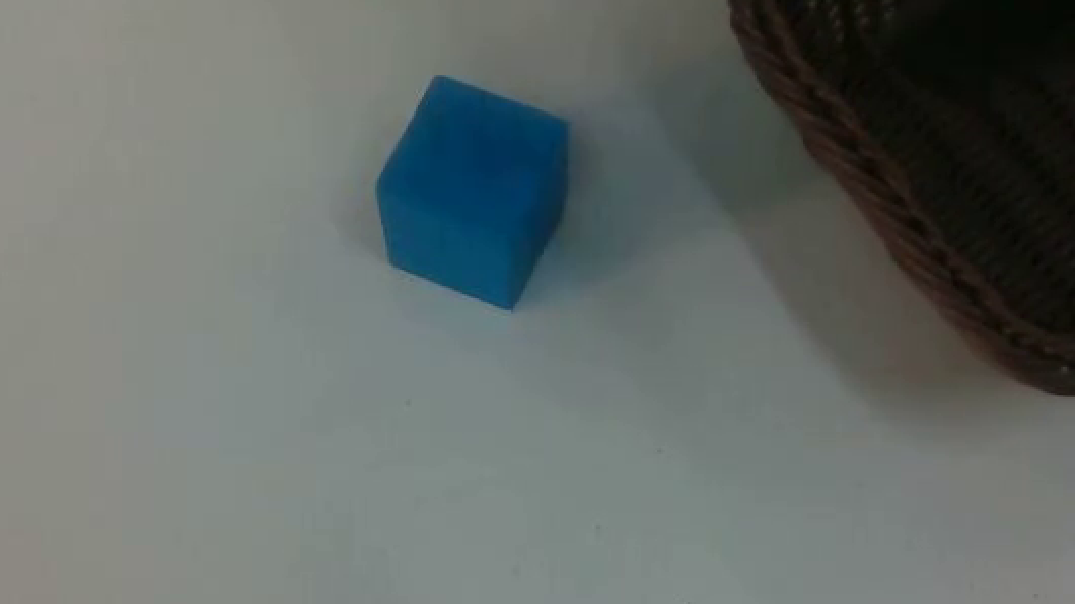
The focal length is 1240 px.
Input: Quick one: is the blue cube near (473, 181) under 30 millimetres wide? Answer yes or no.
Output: no
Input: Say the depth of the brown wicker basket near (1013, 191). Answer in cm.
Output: 44.6 centimetres
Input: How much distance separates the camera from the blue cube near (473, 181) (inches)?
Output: 16.0 inches
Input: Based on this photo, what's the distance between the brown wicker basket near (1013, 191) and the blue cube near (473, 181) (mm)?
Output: 194 millimetres
